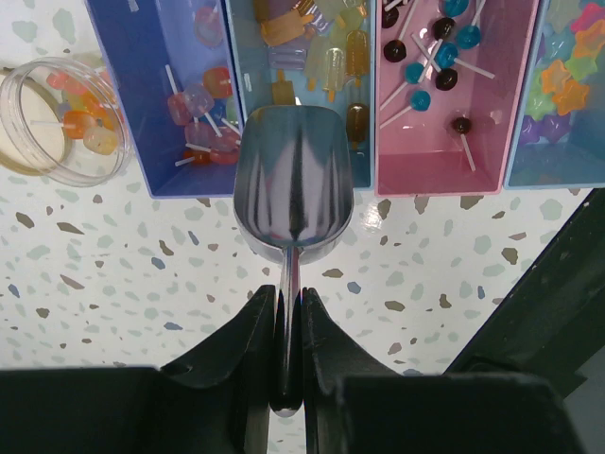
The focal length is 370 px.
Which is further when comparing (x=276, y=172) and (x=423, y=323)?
(x=423, y=323)

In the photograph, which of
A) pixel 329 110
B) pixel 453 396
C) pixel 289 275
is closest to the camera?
pixel 453 396

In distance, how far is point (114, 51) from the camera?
200 mm

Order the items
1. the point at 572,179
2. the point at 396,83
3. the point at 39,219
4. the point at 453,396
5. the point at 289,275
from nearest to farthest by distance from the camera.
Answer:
the point at 453,396, the point at 289,275, the point at 572,179, the point at 396,83, the point at 39,219

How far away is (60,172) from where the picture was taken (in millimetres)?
325

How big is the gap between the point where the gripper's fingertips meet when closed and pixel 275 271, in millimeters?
212

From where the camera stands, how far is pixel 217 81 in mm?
257

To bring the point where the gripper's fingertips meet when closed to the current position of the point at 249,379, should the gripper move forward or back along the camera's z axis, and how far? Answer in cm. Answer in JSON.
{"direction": "back", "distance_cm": 7.7}

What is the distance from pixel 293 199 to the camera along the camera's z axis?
0.144m

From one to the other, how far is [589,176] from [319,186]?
166mm

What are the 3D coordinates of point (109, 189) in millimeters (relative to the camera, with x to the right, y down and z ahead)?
(-180, -36, 330)

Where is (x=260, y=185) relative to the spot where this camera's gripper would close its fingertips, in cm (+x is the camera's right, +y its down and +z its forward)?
(-1.1, -4.2, 0.0)

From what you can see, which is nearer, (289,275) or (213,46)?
(289,275)

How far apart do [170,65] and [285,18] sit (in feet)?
0.286

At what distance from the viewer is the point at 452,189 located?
0.219 metres

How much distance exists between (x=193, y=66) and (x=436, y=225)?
22.7cm

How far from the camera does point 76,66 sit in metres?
0.249

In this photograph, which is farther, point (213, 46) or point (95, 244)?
point (95, 244)

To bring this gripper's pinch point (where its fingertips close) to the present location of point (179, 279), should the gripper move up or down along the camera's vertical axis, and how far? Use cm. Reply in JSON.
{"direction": "down", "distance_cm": 2.6}

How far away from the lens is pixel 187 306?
1.301ft

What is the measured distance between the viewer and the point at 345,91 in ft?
0.845

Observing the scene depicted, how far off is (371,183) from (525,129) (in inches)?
5.00

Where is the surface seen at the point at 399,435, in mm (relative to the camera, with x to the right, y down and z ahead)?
(7, 17, 30)

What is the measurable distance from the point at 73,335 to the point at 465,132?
0.480m

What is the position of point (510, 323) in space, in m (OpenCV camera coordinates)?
(0.198, 0.091, 0.357)

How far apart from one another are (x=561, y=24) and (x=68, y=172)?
388 mm

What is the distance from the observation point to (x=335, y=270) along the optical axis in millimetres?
350
